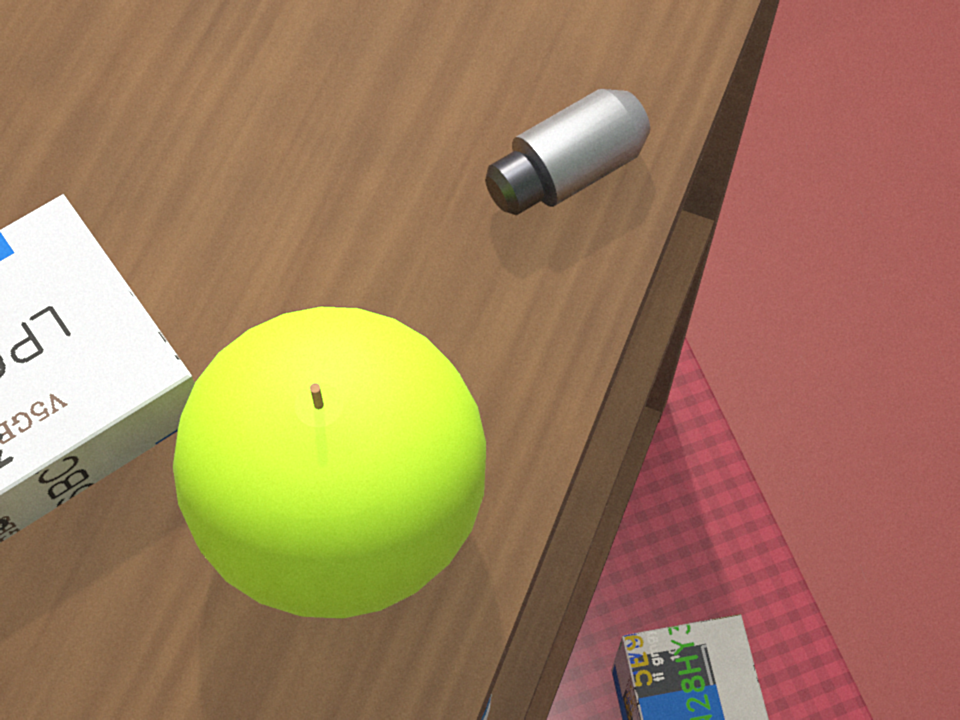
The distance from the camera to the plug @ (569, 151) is 466mm.
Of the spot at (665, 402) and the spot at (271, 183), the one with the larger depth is the spot at (665, 402).
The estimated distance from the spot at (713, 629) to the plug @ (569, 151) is 442mm.
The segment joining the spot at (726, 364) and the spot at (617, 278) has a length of 1273mm.
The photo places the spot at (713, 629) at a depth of 844mm.
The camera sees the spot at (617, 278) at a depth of 474mm.
